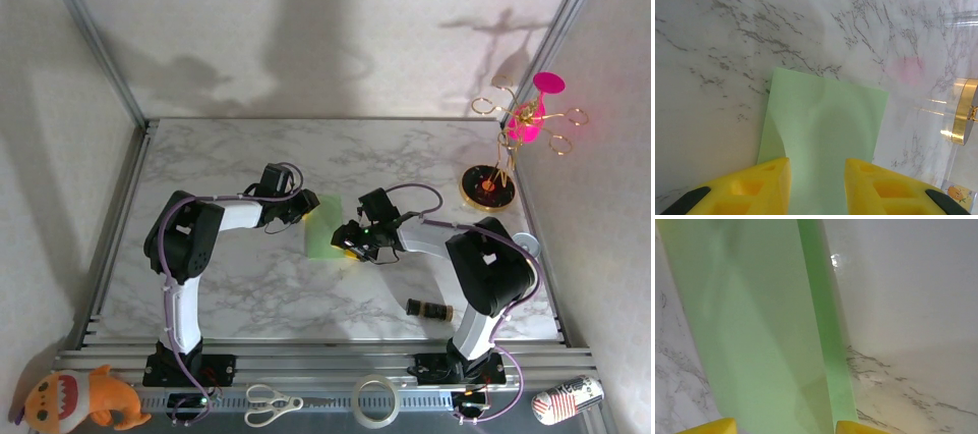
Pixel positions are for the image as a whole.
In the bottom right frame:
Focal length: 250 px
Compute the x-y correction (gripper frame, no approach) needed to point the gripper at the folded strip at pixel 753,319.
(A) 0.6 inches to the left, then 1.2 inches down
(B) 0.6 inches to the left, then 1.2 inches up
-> B
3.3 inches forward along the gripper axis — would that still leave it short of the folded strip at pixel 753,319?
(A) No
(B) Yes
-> A
